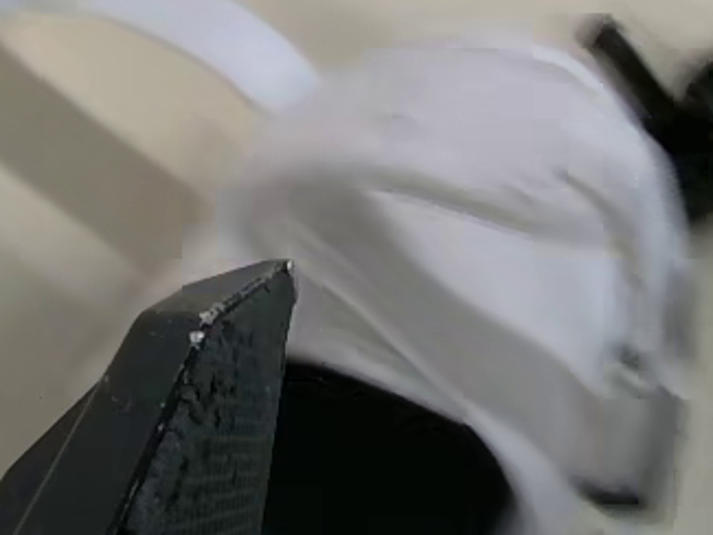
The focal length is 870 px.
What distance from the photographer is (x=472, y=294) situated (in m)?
0.152

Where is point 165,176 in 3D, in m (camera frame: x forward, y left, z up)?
(0.235, 0.050, 0.024)

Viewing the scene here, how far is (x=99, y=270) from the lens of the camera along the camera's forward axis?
218 mm

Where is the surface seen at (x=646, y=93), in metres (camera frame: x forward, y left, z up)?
(0.279, -0.097, 0.058)

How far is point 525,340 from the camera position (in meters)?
0.154

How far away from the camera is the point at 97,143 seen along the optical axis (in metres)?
0.234

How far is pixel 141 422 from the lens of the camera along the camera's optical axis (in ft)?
0.224

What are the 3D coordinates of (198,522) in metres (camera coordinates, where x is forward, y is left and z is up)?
(0.073, 0.013, -0.021)

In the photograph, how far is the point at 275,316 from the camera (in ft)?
0.327

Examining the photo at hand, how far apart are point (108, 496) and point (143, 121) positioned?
19.1 cm

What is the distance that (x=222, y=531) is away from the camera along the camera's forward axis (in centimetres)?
7.9

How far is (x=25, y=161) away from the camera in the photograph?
0.226 metres

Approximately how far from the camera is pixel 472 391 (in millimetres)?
158
